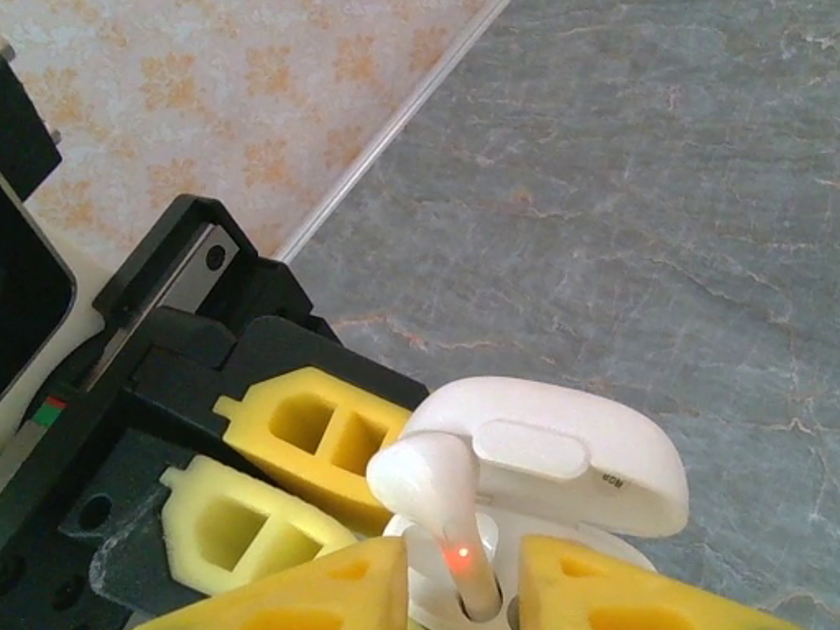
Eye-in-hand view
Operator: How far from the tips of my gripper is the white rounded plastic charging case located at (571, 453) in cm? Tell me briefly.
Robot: It measures 2.3 cm.
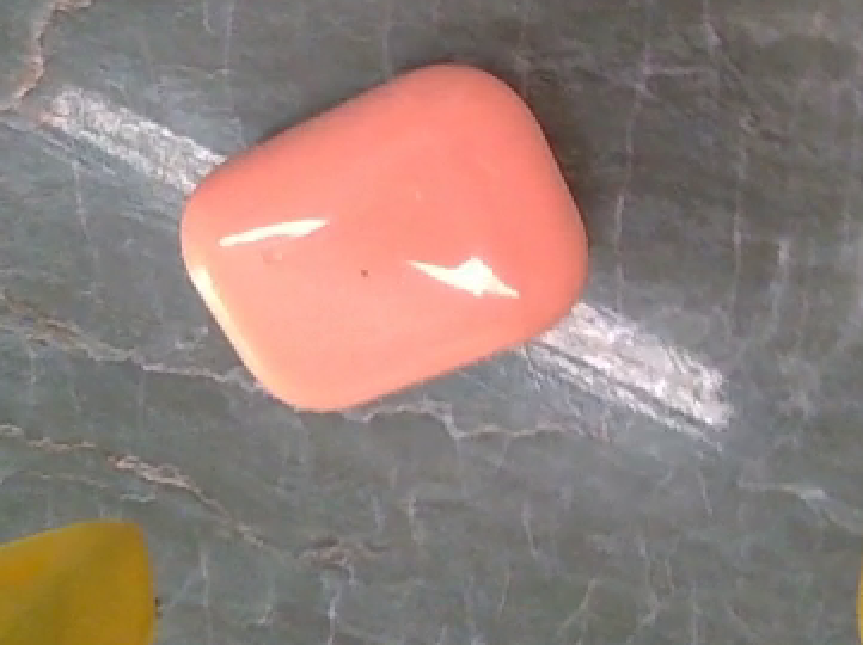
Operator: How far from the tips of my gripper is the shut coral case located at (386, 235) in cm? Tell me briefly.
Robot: It measures 5.7 cm.
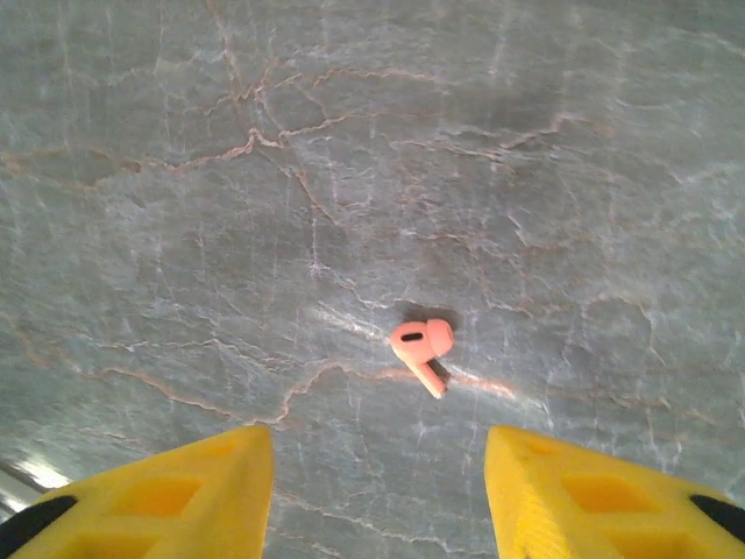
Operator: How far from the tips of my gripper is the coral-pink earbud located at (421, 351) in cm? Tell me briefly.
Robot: It measures 7.1 cm.
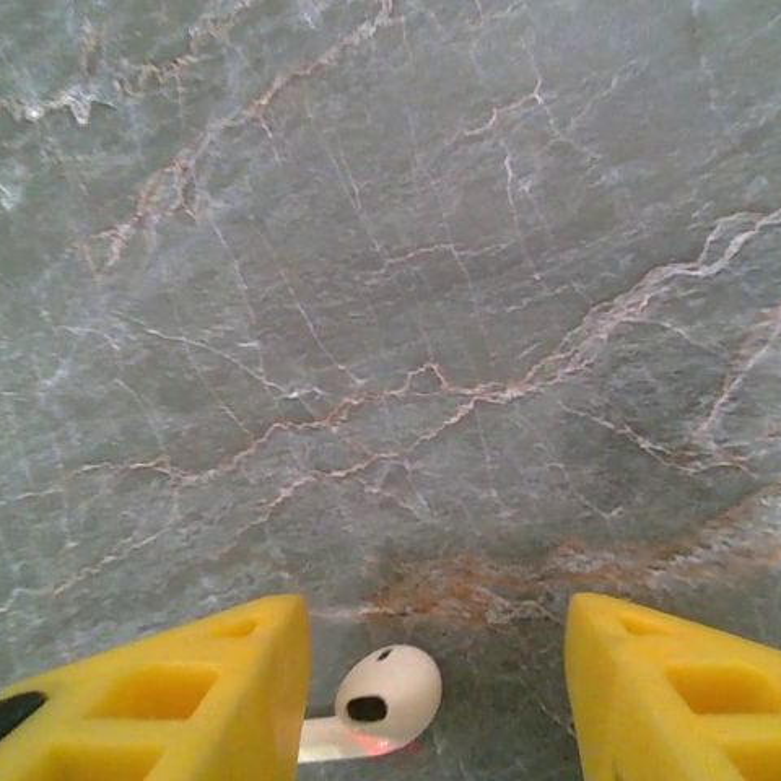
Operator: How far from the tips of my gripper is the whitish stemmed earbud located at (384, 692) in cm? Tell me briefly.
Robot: It measures 1.2 cm.
